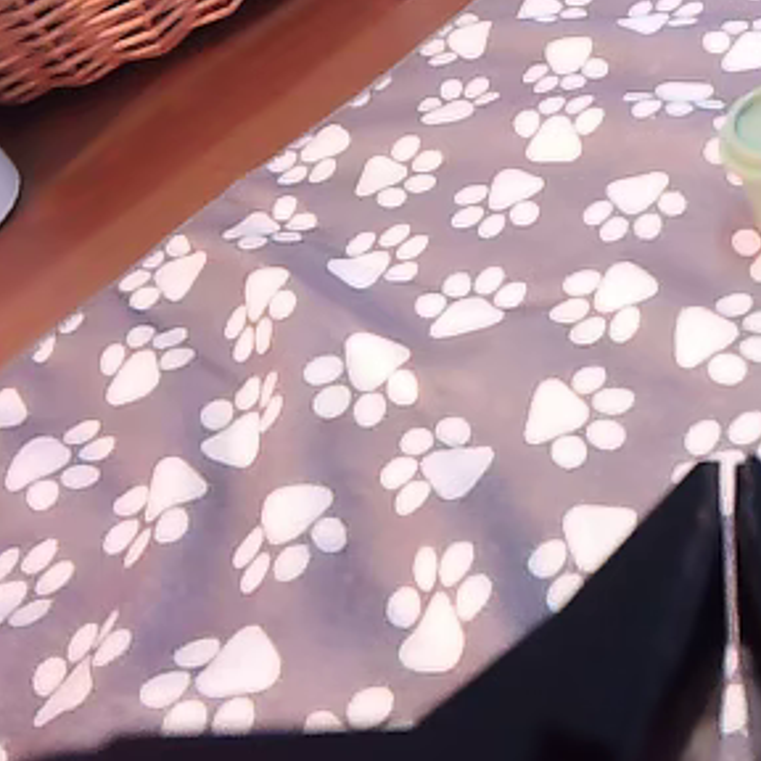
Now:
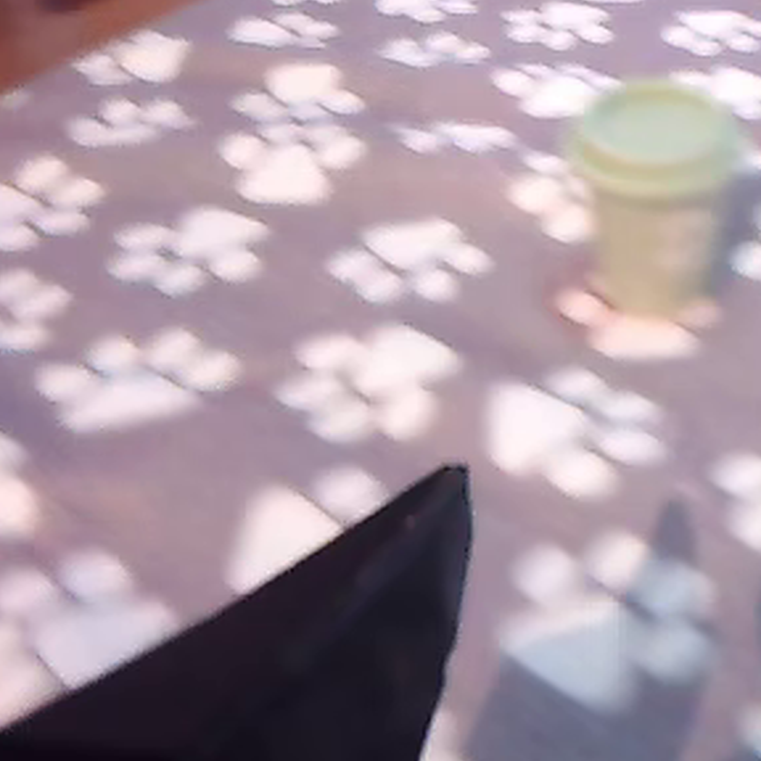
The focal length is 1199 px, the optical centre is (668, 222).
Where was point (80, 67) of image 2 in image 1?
[423, 51]
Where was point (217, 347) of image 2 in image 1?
[515, 277]
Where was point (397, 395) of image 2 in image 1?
[622, 313]
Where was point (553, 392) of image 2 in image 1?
[719, 311]
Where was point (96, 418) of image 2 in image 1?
[448, 329]
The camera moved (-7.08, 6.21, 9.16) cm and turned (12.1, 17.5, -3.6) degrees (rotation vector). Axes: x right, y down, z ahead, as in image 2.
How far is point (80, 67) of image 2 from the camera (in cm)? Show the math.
Same point in image 1: (423, 51)
Lens distortion: small
With the camera's turn undone = (423, 51) rotated by (-12.1, -17.5, 3.6) degrees = (11, 273)
Parallax in y = 273 - 67 = 206 px
Pixels from centre = 273 - 222 = 51 px
Depth = (focal length * move down - pixels from centre * move ahead) / parallax = (1199 * 6.21 - 51 * 9.16) / 206 = (7445.79 - 467.16) / 206 = 6978.63 / 206 = 33.9 cm
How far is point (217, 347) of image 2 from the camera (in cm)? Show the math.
Same point in image 1: (515, 277)
Lens distortion: small
With the camera's turn undone = (515, 277) rotated by (-12.1, -17.5, 3.6) degrees = (88, 533)
Parallax in y = 533 - 347 = 186 px
Pixels from centre = 533 - 222 = 311 px
Depth = (focal length * move down - pixels from centre * move ahead) / parallax = (1199 * 6.21 - 311 * 9.16) / 186 = (7445.79 - 2848.76) / 186 = 4597.03 / 186 = 24.7 cm
